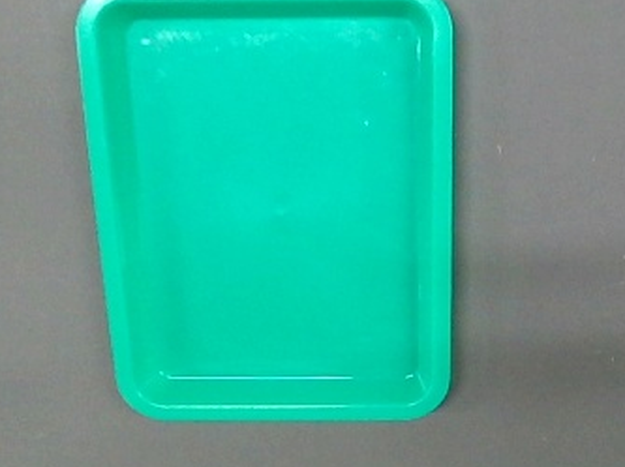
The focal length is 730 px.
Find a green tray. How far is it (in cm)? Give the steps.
Location: (273, 115)
Opposite edges: (96, 199), (451, 199)
Apparent size = 451 - 96 = 355 px
True size ≈ 26.1 cm
Depth = focal length · true size / apparent size = 730 · 26.1 / 355 = 53.7 cm
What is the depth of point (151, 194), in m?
0.560
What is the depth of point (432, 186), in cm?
53.3
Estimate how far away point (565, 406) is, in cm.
60.8
